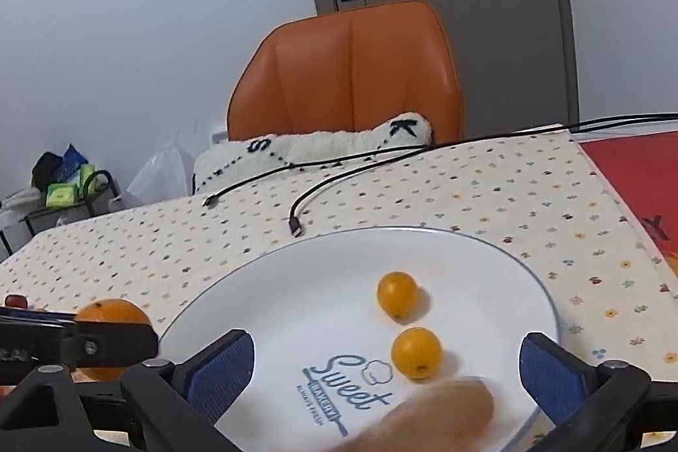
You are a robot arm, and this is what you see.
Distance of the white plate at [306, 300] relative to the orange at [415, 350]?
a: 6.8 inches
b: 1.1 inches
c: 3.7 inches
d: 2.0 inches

c

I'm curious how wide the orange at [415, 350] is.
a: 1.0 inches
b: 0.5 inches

a

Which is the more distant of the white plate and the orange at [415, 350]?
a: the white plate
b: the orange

a

